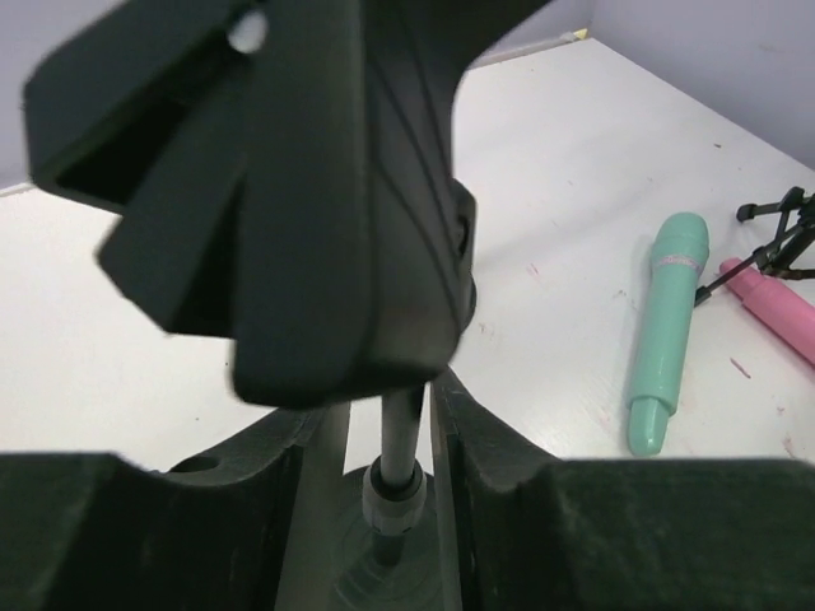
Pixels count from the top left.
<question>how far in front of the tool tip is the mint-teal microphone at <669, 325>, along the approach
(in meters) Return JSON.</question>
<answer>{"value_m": 0.153}</answer>
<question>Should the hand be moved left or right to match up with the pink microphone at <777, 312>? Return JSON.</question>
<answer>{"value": "right"}</answer>
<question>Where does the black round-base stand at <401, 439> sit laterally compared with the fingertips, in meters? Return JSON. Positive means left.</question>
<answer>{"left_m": -0.004}</answer>
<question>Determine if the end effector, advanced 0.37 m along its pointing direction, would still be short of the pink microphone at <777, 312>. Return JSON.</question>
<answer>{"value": false}</answer>
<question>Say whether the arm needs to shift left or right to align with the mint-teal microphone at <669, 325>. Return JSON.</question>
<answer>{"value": "right"}</answer>
